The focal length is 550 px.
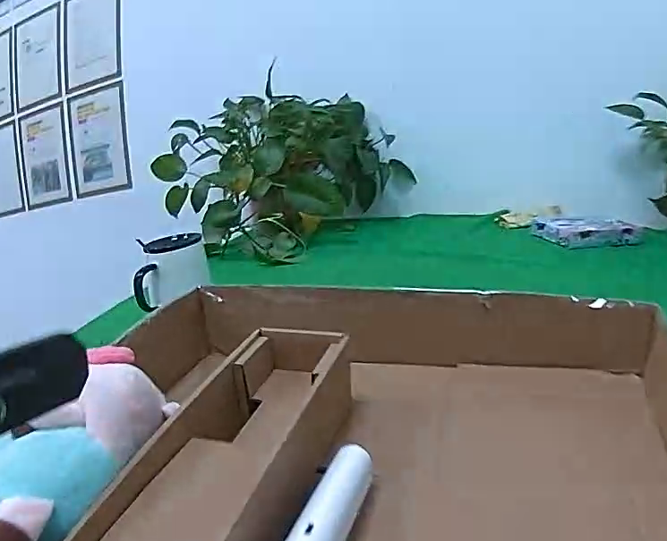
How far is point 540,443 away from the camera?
366mm

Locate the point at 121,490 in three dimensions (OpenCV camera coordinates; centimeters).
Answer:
(-12.2, 11.2, 27.1)

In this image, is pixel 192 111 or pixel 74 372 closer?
pixel 74 372

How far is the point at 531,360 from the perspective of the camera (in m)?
0.47

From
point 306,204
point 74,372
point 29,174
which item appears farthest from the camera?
point 29,174

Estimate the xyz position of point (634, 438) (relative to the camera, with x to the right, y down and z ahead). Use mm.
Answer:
(223, 120, 352)

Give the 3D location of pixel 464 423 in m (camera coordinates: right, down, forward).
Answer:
(0.101, 0.118, 0.407)

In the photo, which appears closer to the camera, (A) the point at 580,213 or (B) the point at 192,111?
(A) the point at 580,213

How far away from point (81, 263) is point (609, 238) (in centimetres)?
161.5

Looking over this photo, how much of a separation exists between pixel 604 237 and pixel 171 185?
1.18m

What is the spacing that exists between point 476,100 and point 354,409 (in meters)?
1.01

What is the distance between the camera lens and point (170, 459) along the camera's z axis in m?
0.32

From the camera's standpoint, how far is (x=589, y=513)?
11.27 inches

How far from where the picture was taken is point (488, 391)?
446 mm

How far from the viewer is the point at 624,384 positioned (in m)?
0.43

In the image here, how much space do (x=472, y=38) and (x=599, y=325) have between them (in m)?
0.99

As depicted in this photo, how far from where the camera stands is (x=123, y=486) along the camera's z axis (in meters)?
0.27

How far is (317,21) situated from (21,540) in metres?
1.36

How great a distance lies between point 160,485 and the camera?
29.4 centimetres

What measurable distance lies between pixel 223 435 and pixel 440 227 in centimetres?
89.1

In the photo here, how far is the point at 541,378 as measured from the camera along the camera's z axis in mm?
455

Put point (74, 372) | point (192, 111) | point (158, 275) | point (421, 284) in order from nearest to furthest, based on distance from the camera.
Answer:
point (74, 372) < point (158, 275) < point (421, 284) < point (192, 111)

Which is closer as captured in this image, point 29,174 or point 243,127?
point 243,127
